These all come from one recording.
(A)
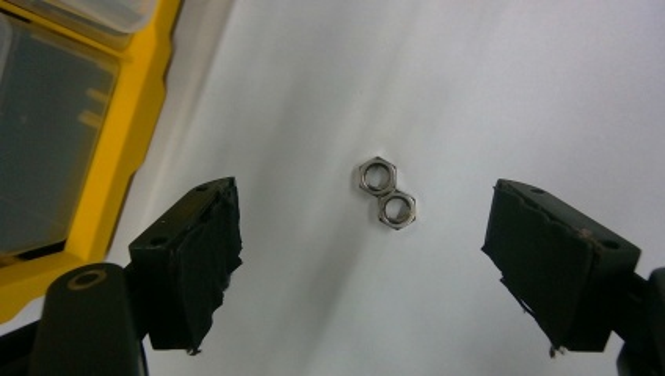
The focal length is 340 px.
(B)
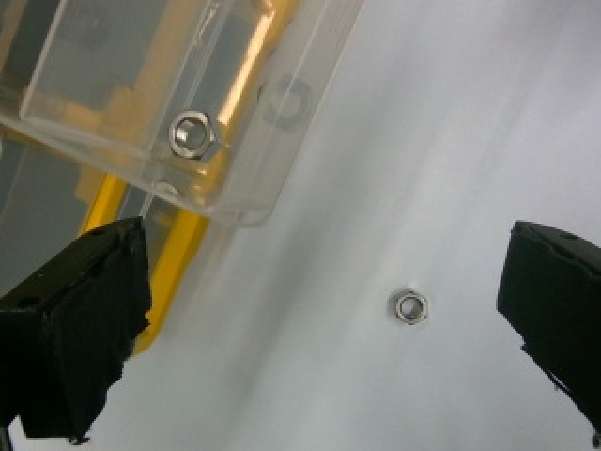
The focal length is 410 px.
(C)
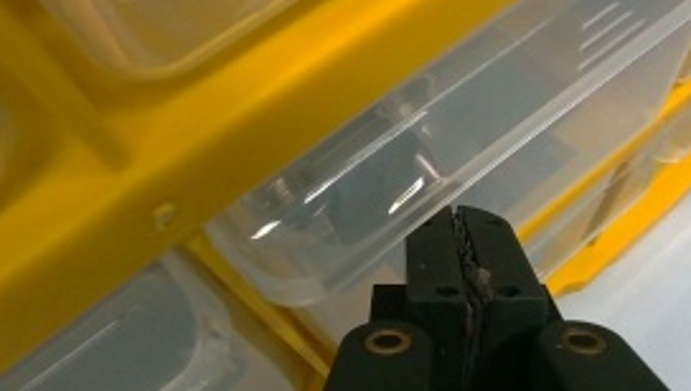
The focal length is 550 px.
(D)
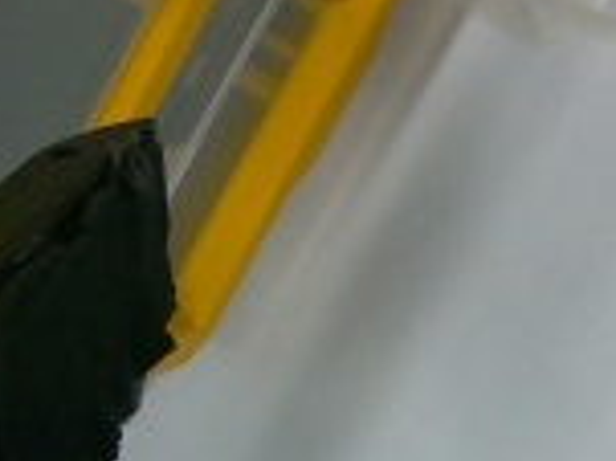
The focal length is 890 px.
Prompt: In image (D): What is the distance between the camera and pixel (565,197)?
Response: Around 0.289 metres.

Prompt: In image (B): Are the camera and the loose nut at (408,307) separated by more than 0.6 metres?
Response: Nope.

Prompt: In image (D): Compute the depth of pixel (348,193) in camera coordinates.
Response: Around 0.313 metres.

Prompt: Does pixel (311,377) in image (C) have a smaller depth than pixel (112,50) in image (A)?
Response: Yep.

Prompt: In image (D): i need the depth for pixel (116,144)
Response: Around 0.094 metres.

